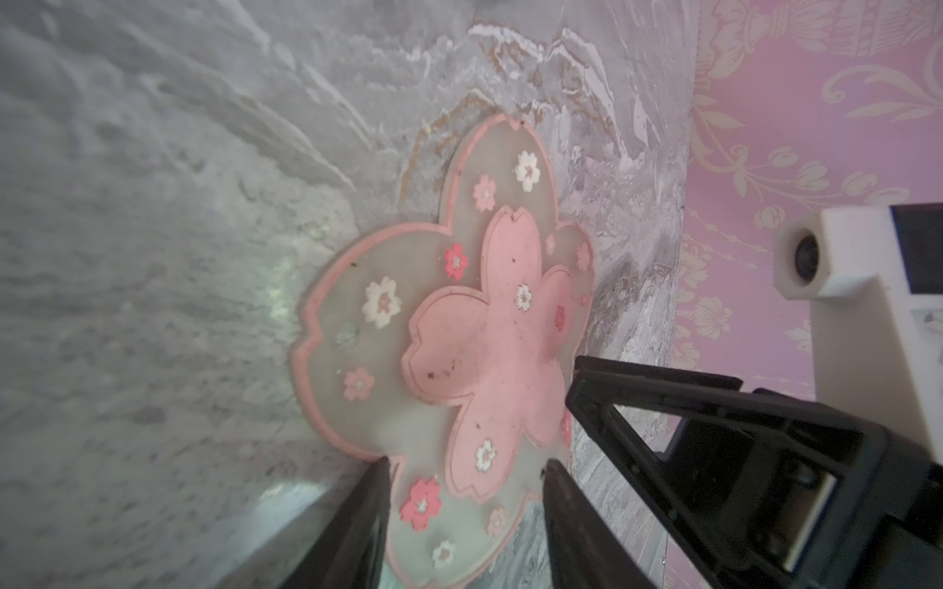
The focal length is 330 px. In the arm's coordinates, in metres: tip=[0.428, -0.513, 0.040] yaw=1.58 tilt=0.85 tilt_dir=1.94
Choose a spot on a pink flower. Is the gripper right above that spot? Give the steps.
Pink flower: at (424, 504)
Where the gripper would land: (422, 450)
Gap right in the picture ≈ 0.000 m
Gap up in the picture ≈ -0.019 m
Picture right, in the arm's axes = (cos(yaw), sin(yaw)) = (cos(1.58), sin(1.58)) = (-0.009, 1.000)
Picture up, in the arm's axes = (-sin(yaw), cos(yaw)) = (-1.000, -0.009)
Move = gap right * picture right + gap up * picture up = 0.000 * (-0.009, 1.000) + (-0.019) * (-1.000, -0.009) = (0.019, 0.000) m
Target = tip + move = (0.428, -0.513) + (0.019, 0.000) = (0.447, -0.513) m
Distance to move = sqrt(0.019^2 + 0.000^2) = 0.019 m
Lined up (within 0.02 m)? 0.019 < 0.02, so yes
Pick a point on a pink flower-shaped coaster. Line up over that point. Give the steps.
Pink flower-shaped coaster: at (443, 315)
Where the gripper would land: (422, 450)
Gap right in the picture ≈ 0.009 m
Gap up in the picture ≈ 0.040 m
Picture right, in the arm's axes = (cos(yaw), sin(yaw)) = (cos(1.58), sin(1.58)) = (-0.009, 1.000)
Picture up, in the arm's axes = (-sin(yaw), cos(yaw)) = (-1.000, -0.009)
Move = gap right * picture right + gap up * picture up = 0.009 * (-0.009, 1.000) + 0.040 * (-1.000, -0.009) = (-0.040, 0.009) m
Target = tip + move = (0.428, -0.513) + (-0.040, 0.009) = (0.388, -0.504) m
Distance to move = sqrt((-0.040)^2 + 0.009^2) = 0.041 m
Lined up already (within 0.02 m)? 0.041 >= 0.02, so no
